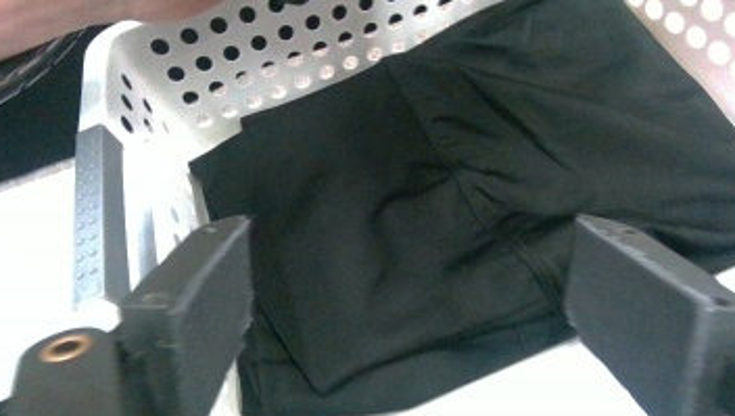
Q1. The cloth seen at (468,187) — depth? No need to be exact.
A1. 21 cm.

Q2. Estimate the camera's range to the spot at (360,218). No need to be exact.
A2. 21 cm.

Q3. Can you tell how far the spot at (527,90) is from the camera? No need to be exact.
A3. 22 cm.

